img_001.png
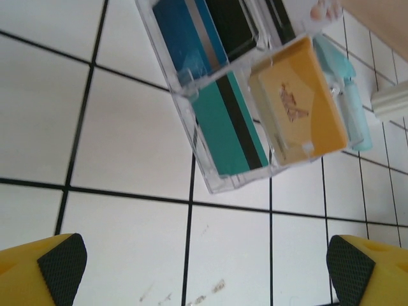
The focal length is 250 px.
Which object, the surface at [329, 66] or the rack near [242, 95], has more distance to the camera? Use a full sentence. Depth comparison of the surface at [329, 66] and the rack near [242, 95]: the farther is the surface at [329, 66].
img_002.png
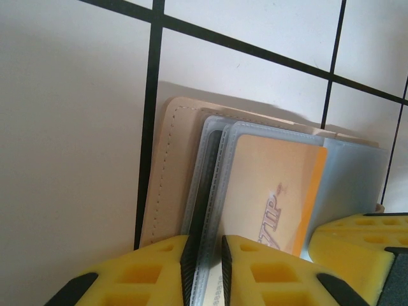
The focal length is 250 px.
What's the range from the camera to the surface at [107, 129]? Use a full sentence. The surface at [107, 129] has a depth from the camera of 0.077 m.
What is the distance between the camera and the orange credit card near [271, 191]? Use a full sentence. The orange credit card near [271, 191] lies at roughly 0.107 m from the camera.
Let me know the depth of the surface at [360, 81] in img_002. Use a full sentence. Measured from the camera, the surface at [360, 81] in img_002 is 0.150 m away.
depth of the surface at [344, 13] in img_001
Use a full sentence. The surface at [344, 13] in img_001 has a depth from the camera of 0.477 m.
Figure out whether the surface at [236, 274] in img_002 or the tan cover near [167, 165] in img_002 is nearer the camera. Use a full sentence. Depth-wise, of the tan cover near [167, 165] in img_002 and the surface at [236, 274] in img_002, the nearer is the surface at [236, 274] in img_002.
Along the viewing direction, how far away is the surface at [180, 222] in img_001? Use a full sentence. The image puts the surface at [180, 222] in img_001 at a depth of 0.215 m.
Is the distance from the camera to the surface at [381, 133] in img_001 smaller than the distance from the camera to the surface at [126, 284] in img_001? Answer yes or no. no
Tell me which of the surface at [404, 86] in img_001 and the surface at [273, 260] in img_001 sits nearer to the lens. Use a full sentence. In the depth comparison of the surface at [404, 86] in img_001 and the surface at [273, 260] in img_001, the closer one is the surface at [273, 260] in img_001.
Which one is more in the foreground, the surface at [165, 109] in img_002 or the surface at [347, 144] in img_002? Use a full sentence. Looking at the surface at [165, 109] in img_002 and the surface at [347, 144] in img_002, the camera sits closer to the surface at [165, 109] in img_002.
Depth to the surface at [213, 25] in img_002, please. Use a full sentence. Looking through the camera, the surface at [213, 25] in img_002 is about 0.090 m away.
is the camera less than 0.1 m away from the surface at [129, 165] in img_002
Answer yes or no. yes
